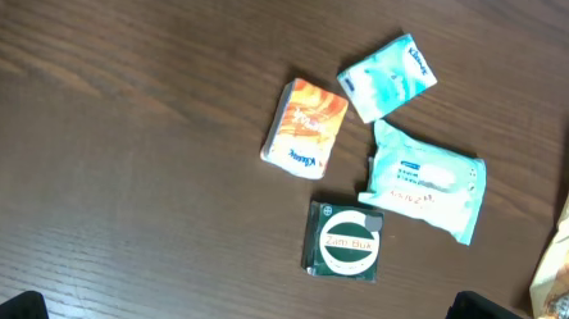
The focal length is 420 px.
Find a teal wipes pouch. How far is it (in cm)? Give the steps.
Position in the image: (427, 181)
Opposite edges: (372, 162), (479, 204)
Apparent size = √((479 - 372)² + (204 - 162)²) = 115 px
Physical size ≈ 10.9 cm
Distance from the camera = focal length × physical size / apparent size = 420 × 10.9 / 115 = 39.8 cm
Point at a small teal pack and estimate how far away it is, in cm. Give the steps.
Position in the image: (390, 77)
Opposite edges: (352, 101), (423, 57)
Apparent size = √((423 - 352)² + (101 - 57)²) = 84 px
Physical size ≈ 7.6 cm
Distance from the camera = focal length × physical size / apparent size = 420 × 7.6 / 84 = 38.0 cm
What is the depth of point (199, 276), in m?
0.356
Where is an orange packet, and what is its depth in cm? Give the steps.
Position in the image: (296, 150)
Opposite edges: (289, 170), (319, 88)
Apparent size = √((319 - 289)² + (170 - 88)²) = 87 px
Physical size ≈ 7.4 cm
Distance from the camera = focal length × physical size / apparent size = 420 × 7.4 / 87 = 35.7 cm
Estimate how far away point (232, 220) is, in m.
0.363
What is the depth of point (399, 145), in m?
0.371
